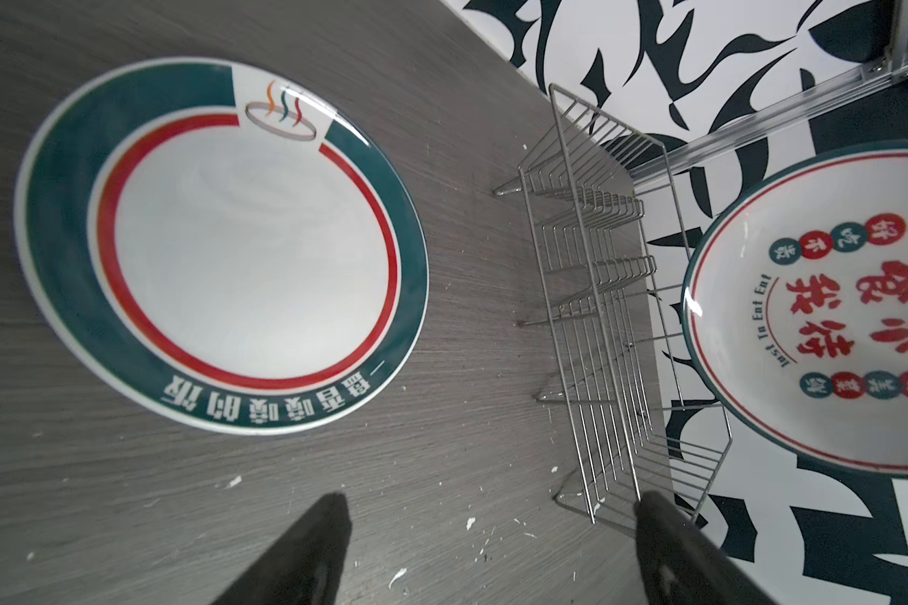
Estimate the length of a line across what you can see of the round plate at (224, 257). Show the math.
Actual span ≈ 19.4 cm
Edge pixels: (123, 393), (319, 98)
Span in the image = √((319 − 123)² + (393 − 98)²) = 354 px
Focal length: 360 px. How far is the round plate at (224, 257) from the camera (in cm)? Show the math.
Distance = focal length × actual span / span in the image = 360 × 19.4 / 354 = 19.7 cm
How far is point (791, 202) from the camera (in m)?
0.249
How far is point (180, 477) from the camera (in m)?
0.191
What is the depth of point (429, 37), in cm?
38.5
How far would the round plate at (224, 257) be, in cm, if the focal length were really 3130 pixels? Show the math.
Distance = focal length × actual span / span in the image = 3130 × 19.4 / 354 = 171.5 cm
